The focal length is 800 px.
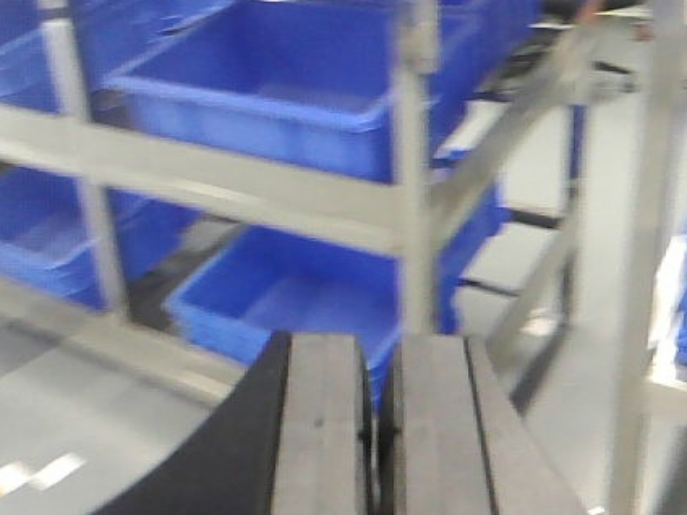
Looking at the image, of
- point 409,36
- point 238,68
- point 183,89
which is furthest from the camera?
point 238,68

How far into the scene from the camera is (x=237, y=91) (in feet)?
4.850

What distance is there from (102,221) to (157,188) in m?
0.260

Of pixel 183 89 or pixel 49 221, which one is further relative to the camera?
pixel 49 221

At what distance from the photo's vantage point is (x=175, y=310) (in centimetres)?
150.4

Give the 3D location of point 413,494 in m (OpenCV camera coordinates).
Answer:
(0.007, 0.024, 0.081)

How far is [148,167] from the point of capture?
1335mm

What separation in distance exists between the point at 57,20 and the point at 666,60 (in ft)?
3.134

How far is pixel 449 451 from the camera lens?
0.088 meters

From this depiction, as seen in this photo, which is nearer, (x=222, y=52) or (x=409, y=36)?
(x=409, y=36)

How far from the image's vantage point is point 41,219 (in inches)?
79.93

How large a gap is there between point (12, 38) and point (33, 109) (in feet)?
1.129

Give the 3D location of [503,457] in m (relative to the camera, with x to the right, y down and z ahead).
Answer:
(0.017, 0.021, 0.087)

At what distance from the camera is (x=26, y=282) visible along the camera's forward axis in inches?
69.83

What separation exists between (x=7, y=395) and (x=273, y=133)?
0.993 meters

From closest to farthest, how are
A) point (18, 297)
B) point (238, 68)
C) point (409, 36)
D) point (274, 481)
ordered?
point (274, 481)
point (409, 36)
point (238, 68)
point (18, 297)

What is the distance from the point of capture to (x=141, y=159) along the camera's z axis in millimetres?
1327

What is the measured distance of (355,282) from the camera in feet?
5.341

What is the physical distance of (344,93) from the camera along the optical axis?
56.74 inches

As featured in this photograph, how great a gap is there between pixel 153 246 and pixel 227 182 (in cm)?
56.7

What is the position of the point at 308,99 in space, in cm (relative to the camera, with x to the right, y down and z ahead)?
(-6.4, -28.9, 144.4)

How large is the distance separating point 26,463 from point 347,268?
71.3cm

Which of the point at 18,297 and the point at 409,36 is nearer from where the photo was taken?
the point at 409,36
